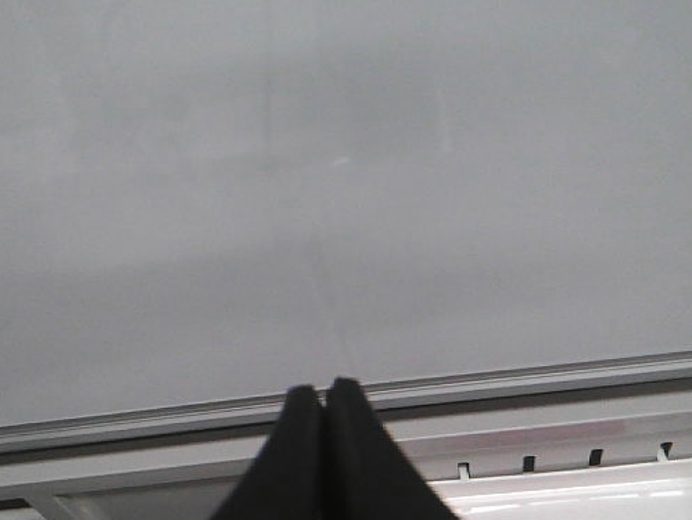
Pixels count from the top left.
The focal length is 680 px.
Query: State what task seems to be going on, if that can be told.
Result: The gripper seems to be facing a whiteboard, perhaps to write on it or wipe it, but the exact task isn't clear.
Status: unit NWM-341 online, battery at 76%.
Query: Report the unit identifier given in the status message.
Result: The unit identifier is NWM-341.
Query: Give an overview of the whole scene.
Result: A large, smooth grey-white panel, which looks like a whiteboard, fills most of the view. Along its lower edge runs a pale frame with a ledge, and a few small dark slots show below it at the right. The dark, blurry tips of a gripper rise from the bottom centre.
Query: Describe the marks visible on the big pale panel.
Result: Faint smudges and streaks
Query: The large glossy grey-white whiteboard at (296, 139) — depth, in mm?
Result: 251 mm
